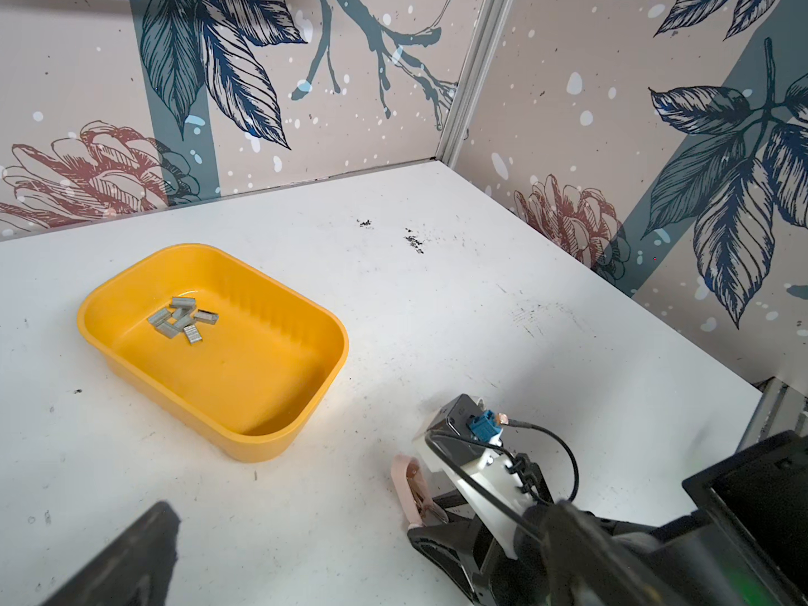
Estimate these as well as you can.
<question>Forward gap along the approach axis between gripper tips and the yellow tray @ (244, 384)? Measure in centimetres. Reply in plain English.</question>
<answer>The along-axis distance from the fingertips to the yellow tray @ (244, 384) works out to 26.4 cm.</answer>
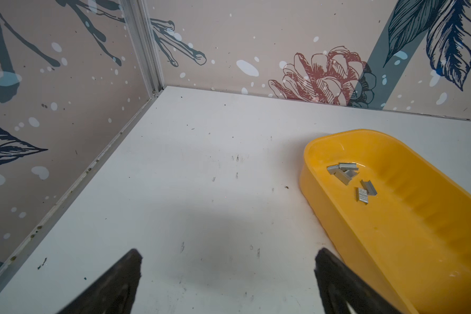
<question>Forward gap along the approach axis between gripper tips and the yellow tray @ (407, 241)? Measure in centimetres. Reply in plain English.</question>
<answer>The along-axis distance from the fingertips to the yellow tray @ (407, 241) works out to 10.0 cm.</answer>
